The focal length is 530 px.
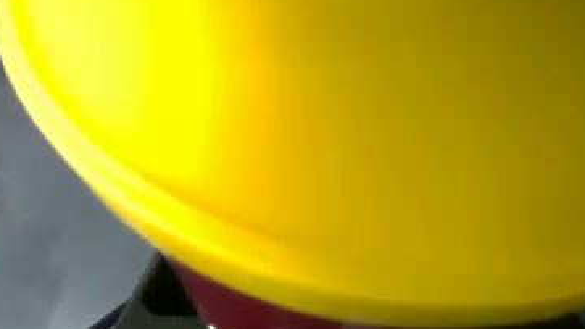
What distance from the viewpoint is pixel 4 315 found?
24.2cm

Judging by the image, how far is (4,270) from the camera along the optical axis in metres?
0.253

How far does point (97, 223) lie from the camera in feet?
0.864

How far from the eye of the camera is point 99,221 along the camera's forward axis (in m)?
0.264

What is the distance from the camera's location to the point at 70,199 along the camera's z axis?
0.888ft

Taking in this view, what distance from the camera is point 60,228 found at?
0.263 meters
